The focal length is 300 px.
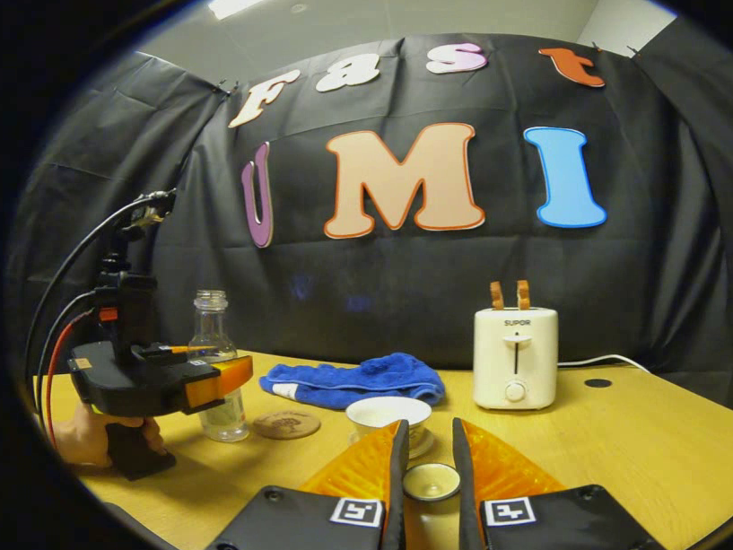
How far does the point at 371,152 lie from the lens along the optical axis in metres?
0.668

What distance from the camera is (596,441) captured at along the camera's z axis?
0.191 metres

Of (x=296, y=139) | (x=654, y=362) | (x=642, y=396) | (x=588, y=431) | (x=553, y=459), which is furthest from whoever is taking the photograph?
(x=296, y=139)

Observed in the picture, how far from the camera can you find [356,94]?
0.740m

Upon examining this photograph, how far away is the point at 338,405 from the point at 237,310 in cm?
59.8

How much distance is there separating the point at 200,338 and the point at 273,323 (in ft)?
1.737

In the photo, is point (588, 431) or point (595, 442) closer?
point (595, 442)

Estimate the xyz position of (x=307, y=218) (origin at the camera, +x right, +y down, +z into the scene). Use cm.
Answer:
(-16.3, -17.0, 74.1)

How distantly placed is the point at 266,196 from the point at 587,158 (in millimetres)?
808

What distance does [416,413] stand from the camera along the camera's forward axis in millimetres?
271

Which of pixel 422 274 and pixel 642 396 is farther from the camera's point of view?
pixel 422 274

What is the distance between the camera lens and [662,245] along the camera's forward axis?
38.3cm

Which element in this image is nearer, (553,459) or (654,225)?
(553,459)

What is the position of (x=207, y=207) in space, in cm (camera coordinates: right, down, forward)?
(-59.8, -28.4, 91.1)

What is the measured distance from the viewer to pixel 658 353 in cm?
37.5

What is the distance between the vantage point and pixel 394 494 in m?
0.068

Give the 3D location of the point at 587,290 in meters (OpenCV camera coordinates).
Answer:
(0.469, 0.028, 0.477)

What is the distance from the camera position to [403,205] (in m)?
0.642

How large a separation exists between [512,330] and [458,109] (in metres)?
0.655

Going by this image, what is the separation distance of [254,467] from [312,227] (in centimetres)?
62.6

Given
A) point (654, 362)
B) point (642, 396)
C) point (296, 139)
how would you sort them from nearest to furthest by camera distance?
point (642, 396) < point (654, 362) < point (296, 139)

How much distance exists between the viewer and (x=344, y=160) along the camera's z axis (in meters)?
0.692

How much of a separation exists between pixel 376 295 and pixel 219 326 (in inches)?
16.78
